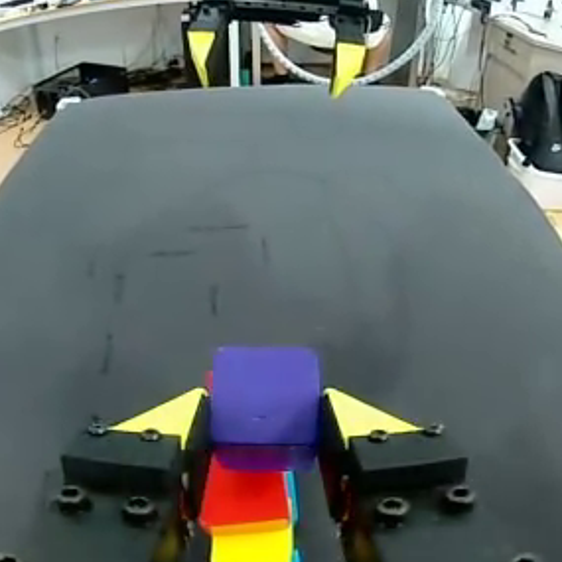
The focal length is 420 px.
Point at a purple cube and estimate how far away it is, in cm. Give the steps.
Location: (265, 401)
Endpoints: (211, 396), (320, 396)
Span in pixels = 320 - 211 = 109 px
Physical span ≈ 2.9 cm
Depth = focal length * physical span / span in pixels = 420 * 2.9 / 109 = 11.2 cm
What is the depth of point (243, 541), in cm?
13.0
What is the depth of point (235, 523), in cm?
12.5
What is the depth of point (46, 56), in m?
2.760
